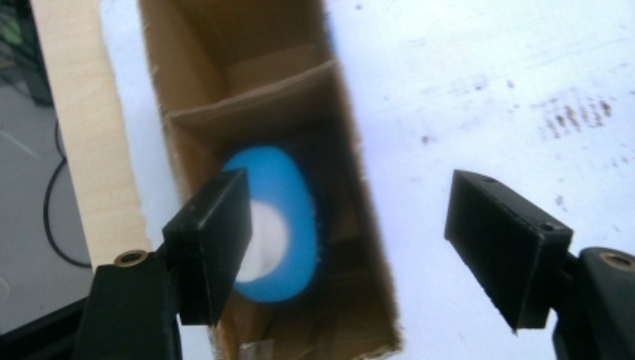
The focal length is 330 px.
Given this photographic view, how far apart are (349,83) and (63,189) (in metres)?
1.156

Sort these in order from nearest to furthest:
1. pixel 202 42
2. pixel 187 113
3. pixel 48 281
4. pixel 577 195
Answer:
pixel 187 113, pixel 202 42, pixel 577 195, pixel 48 281

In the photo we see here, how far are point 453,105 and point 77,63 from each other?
42.2 cm

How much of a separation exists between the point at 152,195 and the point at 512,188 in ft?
1.226

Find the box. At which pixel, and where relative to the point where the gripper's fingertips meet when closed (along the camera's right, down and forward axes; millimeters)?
(262,96), offset (-40, -54, 67)

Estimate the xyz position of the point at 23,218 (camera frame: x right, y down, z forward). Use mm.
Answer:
(-987, 127, 1080)

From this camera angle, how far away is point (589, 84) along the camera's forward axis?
32.1 centimetres

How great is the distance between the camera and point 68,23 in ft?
1.235

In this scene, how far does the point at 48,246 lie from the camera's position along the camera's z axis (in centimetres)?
107.1

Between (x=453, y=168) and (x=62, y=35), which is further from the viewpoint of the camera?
(x=62, y=35)

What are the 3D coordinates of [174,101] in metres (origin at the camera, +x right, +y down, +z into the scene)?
(-0.083, -0.046, 0.187)

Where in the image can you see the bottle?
(273, 225)

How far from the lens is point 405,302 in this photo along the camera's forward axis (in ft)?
1.051

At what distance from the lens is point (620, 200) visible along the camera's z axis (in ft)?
1.031

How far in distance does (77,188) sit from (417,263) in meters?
0.383

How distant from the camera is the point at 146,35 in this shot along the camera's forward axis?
173 millimetres

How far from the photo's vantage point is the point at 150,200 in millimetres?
350

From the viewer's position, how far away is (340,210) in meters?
0.327

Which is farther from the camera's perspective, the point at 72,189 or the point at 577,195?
the point at 72,189
